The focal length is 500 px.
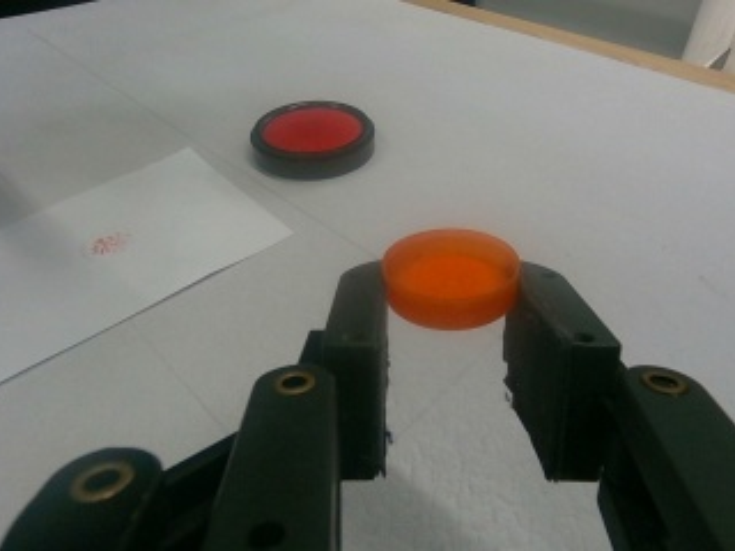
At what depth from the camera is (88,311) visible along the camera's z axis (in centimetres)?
20.3

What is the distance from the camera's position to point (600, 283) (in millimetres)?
201

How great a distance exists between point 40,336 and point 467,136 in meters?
0.234

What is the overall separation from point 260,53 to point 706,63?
1.724m

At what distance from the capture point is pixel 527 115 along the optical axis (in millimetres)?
313

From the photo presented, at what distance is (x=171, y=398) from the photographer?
172 mm

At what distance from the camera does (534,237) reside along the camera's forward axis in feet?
0.741

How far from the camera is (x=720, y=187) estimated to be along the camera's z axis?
24.8 centimetres

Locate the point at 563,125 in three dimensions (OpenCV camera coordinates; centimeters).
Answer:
(12.2, -9.4, 30.2)

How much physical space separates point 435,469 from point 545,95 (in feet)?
0.918

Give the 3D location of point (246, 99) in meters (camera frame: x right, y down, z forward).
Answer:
(-0.080, -0.118, 0.339)

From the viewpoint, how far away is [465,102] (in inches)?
12.92

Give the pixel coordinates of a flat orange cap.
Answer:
(451, 276)

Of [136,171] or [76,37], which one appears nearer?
[136,171]

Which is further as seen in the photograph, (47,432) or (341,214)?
(341,214)

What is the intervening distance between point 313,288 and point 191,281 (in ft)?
0.169

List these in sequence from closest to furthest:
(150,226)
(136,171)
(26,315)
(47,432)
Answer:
(47,432), (26,315), (150,226), (136,171)

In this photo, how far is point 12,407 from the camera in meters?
0.173
